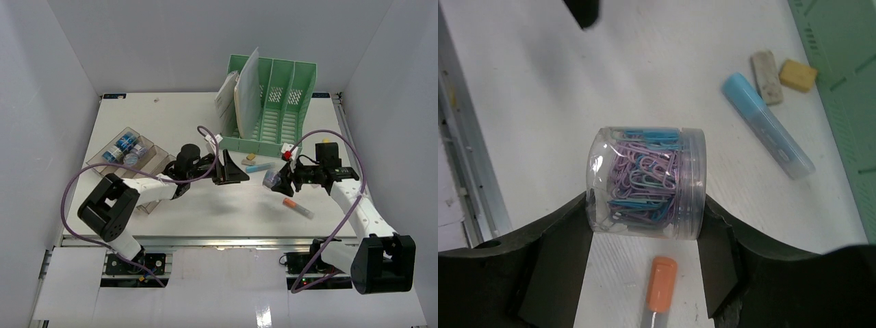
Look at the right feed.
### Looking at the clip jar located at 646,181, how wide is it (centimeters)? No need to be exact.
5 centimetres.

